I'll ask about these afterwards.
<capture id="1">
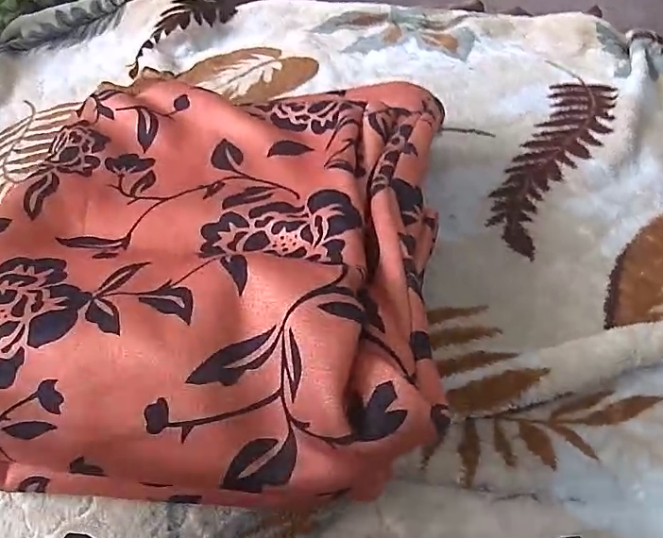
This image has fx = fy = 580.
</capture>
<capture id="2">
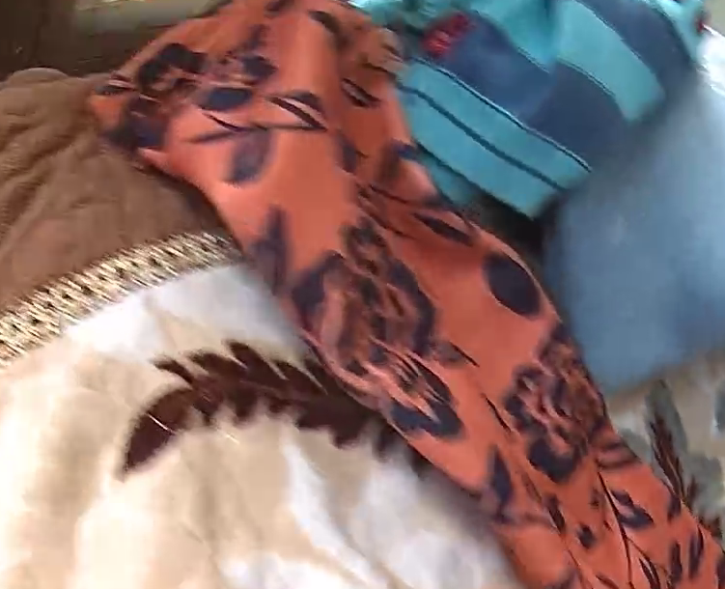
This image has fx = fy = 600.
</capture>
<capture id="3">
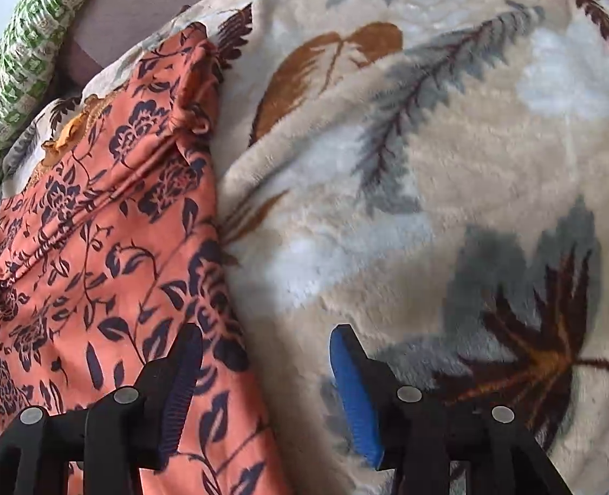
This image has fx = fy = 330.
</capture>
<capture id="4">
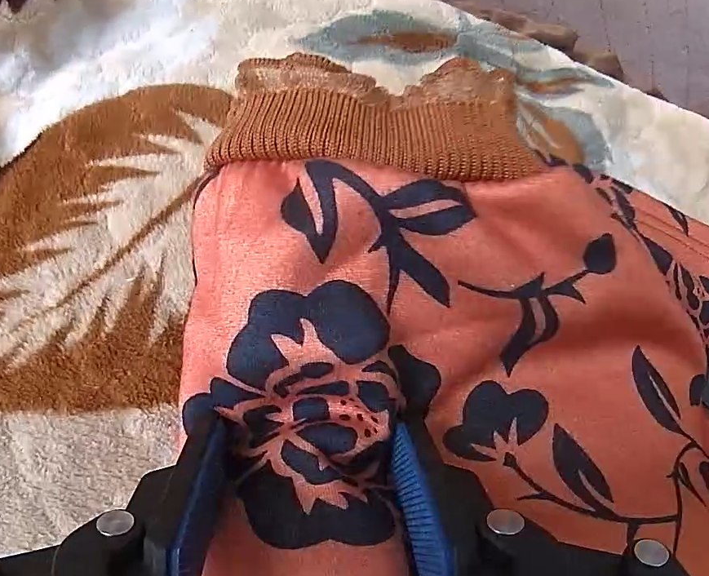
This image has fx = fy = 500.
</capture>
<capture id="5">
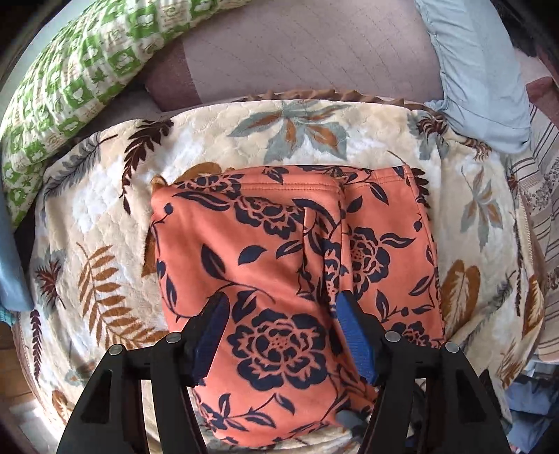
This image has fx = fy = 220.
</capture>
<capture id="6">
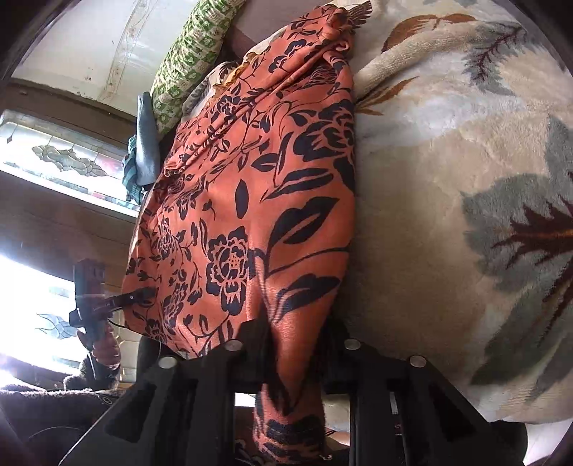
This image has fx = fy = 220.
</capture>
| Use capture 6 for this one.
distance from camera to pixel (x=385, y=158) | 11.1cm |
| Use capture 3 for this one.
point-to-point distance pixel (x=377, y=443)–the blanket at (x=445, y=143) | 14.9cm |
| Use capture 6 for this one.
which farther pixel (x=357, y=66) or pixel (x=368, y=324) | pixel (x=357, y=66) |
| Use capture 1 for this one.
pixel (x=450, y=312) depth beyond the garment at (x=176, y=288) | 7.6cm |
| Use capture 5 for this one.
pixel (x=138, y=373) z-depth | 5.8cm |
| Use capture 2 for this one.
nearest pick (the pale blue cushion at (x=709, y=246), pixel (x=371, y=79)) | pixel (x=371, y=79) |
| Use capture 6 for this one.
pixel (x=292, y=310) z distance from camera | 8.5cm |
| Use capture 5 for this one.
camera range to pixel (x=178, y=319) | 13.0cm |
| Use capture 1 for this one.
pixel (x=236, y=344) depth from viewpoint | 18.8cm |
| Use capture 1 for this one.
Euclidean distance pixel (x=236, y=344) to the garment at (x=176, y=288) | 3.5cm |
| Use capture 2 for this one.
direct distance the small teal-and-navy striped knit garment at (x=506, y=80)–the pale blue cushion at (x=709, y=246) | 12.1cm |
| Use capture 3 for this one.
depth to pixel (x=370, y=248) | 15.4cm |
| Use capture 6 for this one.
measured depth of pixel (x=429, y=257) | 8.5cm |
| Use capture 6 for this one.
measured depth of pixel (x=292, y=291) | 8.7cm |
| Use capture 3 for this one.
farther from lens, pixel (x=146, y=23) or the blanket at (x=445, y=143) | pixel (x=146, y=23) |
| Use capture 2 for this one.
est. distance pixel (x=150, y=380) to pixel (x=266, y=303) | 4.9cm |
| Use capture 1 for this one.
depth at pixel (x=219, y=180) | 29.2cm |
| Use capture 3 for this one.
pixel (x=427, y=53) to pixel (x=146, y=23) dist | 49.8cm |
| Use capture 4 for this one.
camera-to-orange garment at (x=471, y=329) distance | 12.1cm |
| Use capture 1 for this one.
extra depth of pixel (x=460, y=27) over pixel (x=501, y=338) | 22.9cm |
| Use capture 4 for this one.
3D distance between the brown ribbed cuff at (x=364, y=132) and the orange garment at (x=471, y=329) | 5.9cm |
